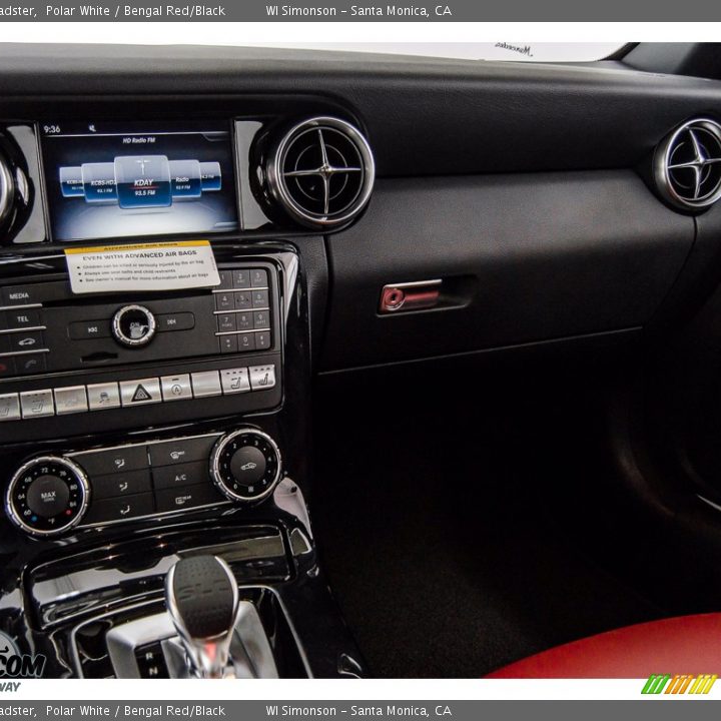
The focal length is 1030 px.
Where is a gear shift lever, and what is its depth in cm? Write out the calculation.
Pixel: (203, 612)
Endpoints: (195, 556), (212, 677)
Apparent size = sqrt((212 - 195)**2 + (677 - 556)**2) = 122 px
True size ~ 7.7 cm
Depth = focal length * true size / apparent size = 1030 * 7.7 / 122 = 65.0 cm
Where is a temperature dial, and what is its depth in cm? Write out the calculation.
Pixel: (47, 496)
Endpoints: (8, 516), (86, 476)
Apparent size = sqrt((86 - 8)**2 + (516 - 476)**2) = 88 px
True size ~ 6.4 cm
Depth = focal length * true size / apparent size = 1030 * 6.4 / 88 = 74.9 cm
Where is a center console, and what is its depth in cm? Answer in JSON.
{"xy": [132, 459], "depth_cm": 76.8}
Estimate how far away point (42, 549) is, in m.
0.748
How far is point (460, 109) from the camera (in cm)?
87.2
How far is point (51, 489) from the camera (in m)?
0.742
